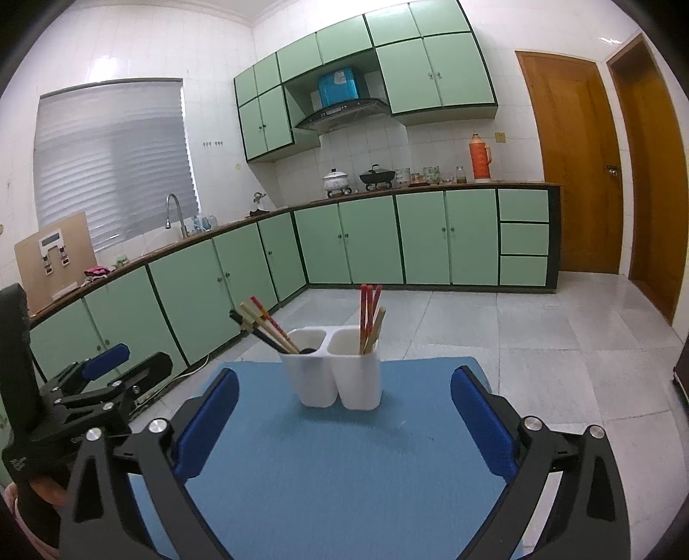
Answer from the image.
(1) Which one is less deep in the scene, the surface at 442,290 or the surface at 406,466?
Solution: The surface at 406,466
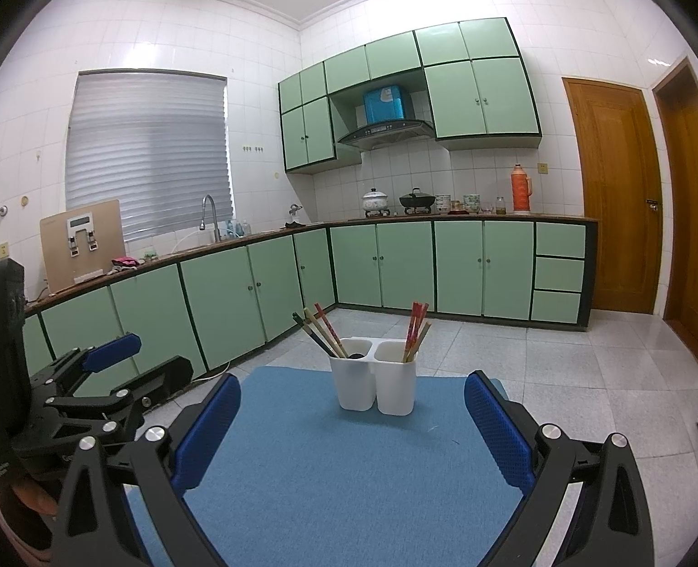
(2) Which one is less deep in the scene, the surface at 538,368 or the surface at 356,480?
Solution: The surface at 356,480
